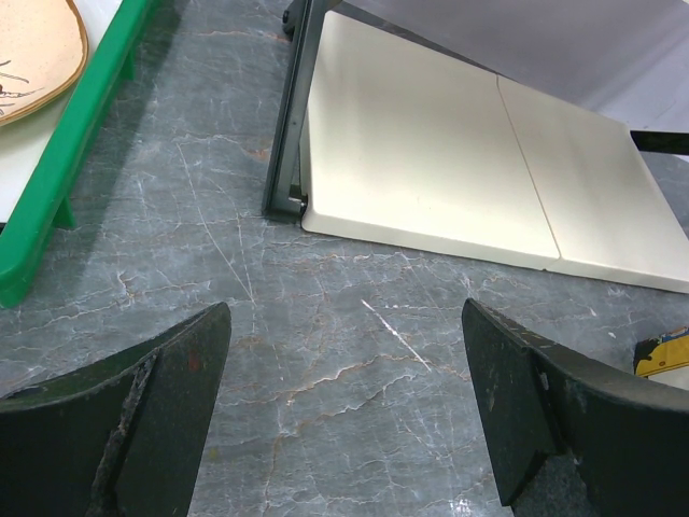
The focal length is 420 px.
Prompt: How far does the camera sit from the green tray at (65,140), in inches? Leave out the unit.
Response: 7.9

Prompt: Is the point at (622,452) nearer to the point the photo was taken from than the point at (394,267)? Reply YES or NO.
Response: YES

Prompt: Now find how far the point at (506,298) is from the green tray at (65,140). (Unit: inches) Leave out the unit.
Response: 12.7

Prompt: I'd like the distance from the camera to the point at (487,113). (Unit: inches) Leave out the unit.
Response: 17.0

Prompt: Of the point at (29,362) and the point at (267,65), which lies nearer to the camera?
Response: point at (29,362)

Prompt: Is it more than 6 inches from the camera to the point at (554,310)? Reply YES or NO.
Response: YES

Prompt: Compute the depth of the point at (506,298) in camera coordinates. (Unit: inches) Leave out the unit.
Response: 14.0

